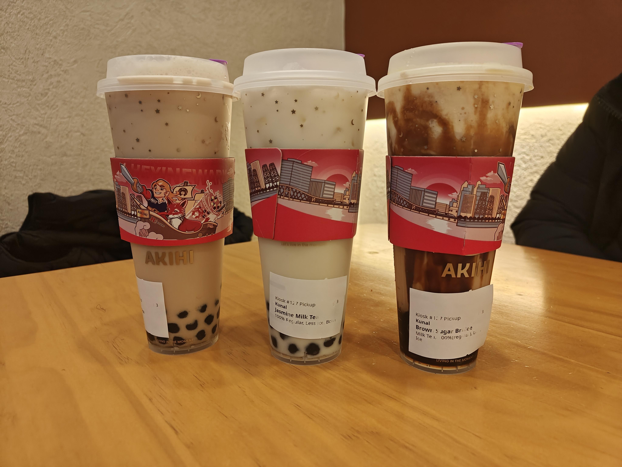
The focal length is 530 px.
Input: What's the span of the boba drink cup at (450, 127) along its longest direction? Tell me briefly.
Output: Maybe 19.8cm.
Input: From the camera, how far is the plastic dome lid at (458, 65)? Tell me briefly.
Output: 30.5cm, roughly.
Input: If I'm looking through this camera, how far away is the white printed label at (449, 322)? Answer in a sentence.
Output: The depth is 33.3cm.
Input: 7.7cm of clearance, enough for the white printed label at (449, 322)?
Output: Yep.
Input: Find the depth of the boba drink cup at (450, 127). Answer in a sentence.
Output: The depth is 31.4cm.
